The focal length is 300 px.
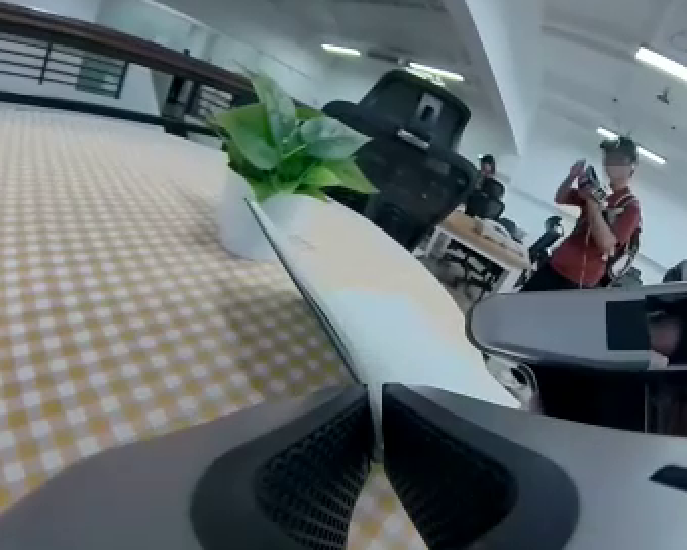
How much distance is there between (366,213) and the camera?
976 mm

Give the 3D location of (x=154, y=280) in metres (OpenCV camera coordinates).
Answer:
(-0.173, 0.008, 0.261)

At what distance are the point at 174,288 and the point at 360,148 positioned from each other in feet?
2.27

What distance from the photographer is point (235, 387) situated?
207 millimetres

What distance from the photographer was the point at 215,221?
1.351 feet

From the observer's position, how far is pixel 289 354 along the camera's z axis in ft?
0.84

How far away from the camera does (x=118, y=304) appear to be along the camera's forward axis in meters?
0.22

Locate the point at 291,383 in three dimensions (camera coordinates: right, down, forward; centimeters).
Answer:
(-3.9, 8.2, 23.0)

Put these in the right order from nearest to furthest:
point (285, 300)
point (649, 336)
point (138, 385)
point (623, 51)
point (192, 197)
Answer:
point (649, 336)
point (138, 385)
point (285, 300)
point (192, 197)
point (623, 51)

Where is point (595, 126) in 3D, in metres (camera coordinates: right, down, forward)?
(4.303, -2.460, 3.819)

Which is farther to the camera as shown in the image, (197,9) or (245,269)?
(197,9)

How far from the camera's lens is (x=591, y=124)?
12.591 feet

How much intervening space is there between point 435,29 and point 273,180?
518.9 cm

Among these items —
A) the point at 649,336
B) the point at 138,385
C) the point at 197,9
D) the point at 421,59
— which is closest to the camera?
the point at 649,336

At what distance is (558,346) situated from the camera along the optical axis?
102 mm

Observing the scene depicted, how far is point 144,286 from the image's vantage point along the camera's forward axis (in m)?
0.25

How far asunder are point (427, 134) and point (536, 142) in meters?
5.36

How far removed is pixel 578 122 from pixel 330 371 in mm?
6149

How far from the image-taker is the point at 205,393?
7.56 inches

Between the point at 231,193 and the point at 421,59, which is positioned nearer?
the point at 231,193

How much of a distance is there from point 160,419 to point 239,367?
0.230 ft

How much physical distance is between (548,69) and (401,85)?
15.413 feet

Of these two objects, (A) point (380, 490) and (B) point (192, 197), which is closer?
(A) point (380, 490)
